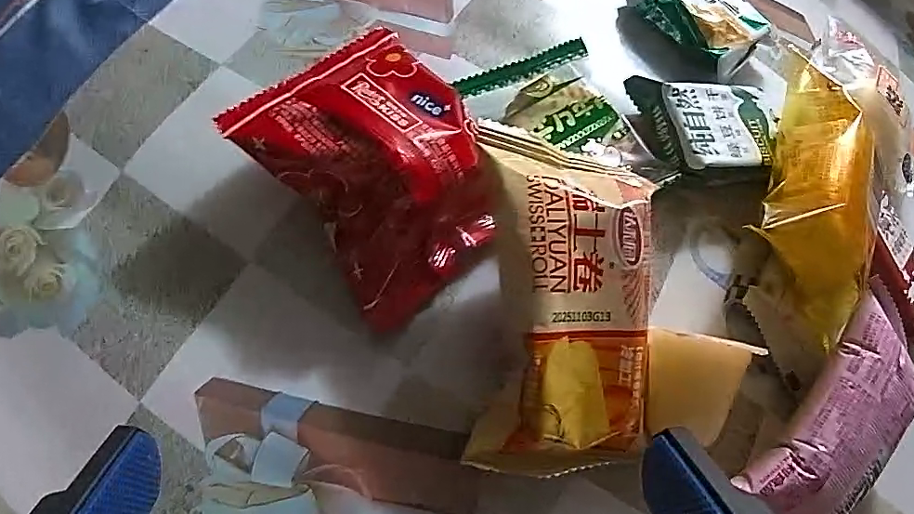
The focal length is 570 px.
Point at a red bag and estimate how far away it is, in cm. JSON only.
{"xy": [366, 134], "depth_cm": 17.1}
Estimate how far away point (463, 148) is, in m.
0.178
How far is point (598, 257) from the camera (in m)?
0.160
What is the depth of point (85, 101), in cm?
21.5
